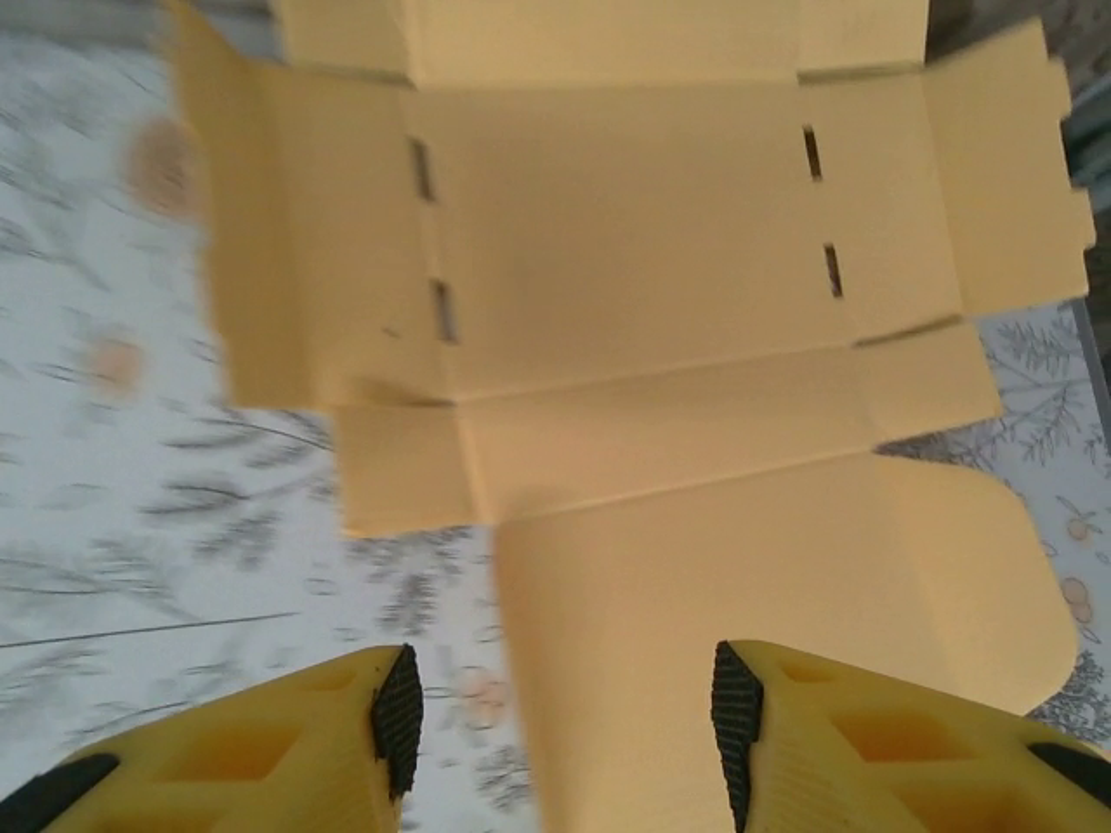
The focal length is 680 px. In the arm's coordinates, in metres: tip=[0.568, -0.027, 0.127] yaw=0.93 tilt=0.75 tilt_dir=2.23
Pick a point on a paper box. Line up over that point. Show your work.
Paper box: at (611, 273)
Going straight down, the gripper lands at: (473, 643)
Offset right in the image ~ 0.042 m
Offset up in the image ~ 0.116 m
Image right, in the arm's axes = (cos(yaw), sin(yaw)) = (cos(0.93), sin(0.93)) = (0.598, 0.802)
Image up, in the arm's axes = (-sin(yaw), cos(yaw)) = (-0.802, 0.598)
Move = offset right * image right + offset up * image up = 0.042 * (0.598, 0.802) + 0.116 * (-0.802, 0.598) = (-0.068, 0.103) m
Target = tip + move = (0.568, -0.027) + (-0.068, 0.103) = (0.500, 0.076) m
Distance to move = sqrt((-0.068)**2 + 0.103**2) = 0.123 m
Lined up before moving (within 0.02 m)? 0.123 >= 0.02, so no
